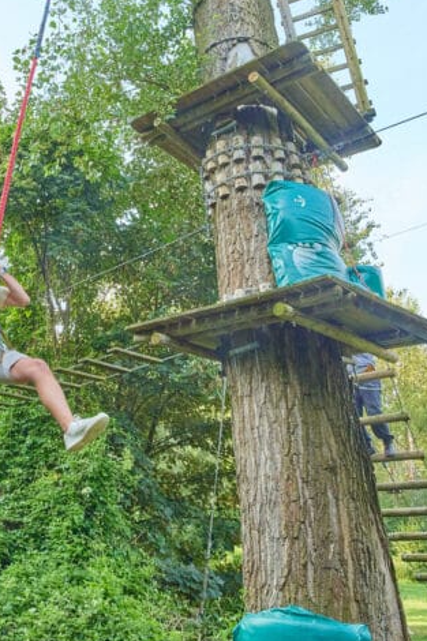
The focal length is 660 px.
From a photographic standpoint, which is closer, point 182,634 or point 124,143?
point 182,634

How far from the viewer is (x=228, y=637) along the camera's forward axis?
14.0ft

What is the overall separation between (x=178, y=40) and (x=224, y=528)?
243 inches

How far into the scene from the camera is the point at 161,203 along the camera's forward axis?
936 cm

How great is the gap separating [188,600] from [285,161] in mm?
4604

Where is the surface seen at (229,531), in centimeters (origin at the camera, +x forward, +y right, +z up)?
(920, 18, -266)

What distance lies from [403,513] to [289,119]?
3.04 m

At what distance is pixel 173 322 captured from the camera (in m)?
4.36

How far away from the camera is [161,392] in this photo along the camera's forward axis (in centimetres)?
917

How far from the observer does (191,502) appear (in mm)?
9409

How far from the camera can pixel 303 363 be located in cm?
430

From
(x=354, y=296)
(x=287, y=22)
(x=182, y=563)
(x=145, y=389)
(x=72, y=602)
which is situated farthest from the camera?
(x=145, y=389)

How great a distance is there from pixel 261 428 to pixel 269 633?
1.06m

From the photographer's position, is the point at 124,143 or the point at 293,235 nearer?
the point at 293,235

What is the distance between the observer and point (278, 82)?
178 inches

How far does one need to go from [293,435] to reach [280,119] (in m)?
2.29

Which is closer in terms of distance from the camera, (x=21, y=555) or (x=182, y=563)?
(x=21, y=555)

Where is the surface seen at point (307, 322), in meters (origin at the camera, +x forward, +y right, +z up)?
(4.01, 0.54, 0.01)

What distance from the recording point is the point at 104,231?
9089mm

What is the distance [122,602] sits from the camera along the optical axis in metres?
5.02

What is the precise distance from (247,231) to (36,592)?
2.94m

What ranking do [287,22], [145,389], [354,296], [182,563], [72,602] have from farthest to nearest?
[145,389] > [182,563] > [287,22] > [72,602] > [354,296]

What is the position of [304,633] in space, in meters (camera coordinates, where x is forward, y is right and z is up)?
(3.71, 0.45, -1.55)
